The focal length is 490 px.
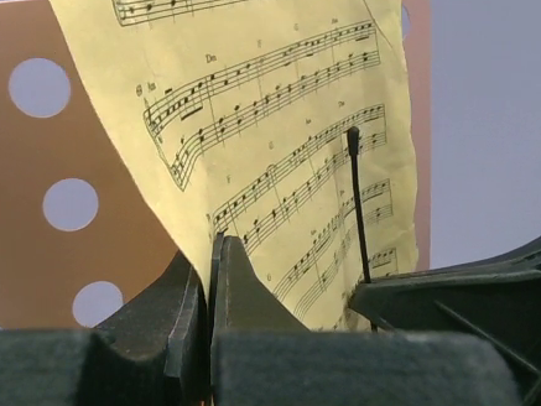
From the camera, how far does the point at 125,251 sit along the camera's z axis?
0.188 meters

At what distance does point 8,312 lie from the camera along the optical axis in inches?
6.64

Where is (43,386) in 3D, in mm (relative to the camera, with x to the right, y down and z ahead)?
(-15, 12, 31)

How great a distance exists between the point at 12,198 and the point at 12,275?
0.028 meters

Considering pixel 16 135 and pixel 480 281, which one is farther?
pixel 480 281

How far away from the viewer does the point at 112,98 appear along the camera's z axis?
0.320ft

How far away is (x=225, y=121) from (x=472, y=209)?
0.630 meters

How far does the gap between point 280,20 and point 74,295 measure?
12.7 centimetres

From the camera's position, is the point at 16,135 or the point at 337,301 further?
the point at 337,301

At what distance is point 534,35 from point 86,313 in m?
0.611

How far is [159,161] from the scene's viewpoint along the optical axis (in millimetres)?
108

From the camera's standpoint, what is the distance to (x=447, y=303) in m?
0.223

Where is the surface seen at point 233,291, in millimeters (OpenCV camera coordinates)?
(-7, 17, 96)

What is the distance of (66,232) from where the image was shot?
0.568 ft

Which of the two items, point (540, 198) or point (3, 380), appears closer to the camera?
point (3, 380)

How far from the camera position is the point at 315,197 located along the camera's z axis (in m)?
0.201

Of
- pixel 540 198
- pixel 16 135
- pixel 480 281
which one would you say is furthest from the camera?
pixel 540 198

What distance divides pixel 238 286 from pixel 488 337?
0.533 ft

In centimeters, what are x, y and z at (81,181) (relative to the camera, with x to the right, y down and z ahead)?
(-6.9, -0.8, 17.1)

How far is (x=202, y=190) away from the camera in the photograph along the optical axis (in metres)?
0.129

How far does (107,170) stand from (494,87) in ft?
1.890

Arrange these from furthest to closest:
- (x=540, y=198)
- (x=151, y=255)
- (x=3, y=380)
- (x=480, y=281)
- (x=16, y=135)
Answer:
(x=540, y=198) > (x=480, y=281) > (x=151, y=255) > (x=16, y=135) > (x=3, y=380)

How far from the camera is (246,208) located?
0.158 metres
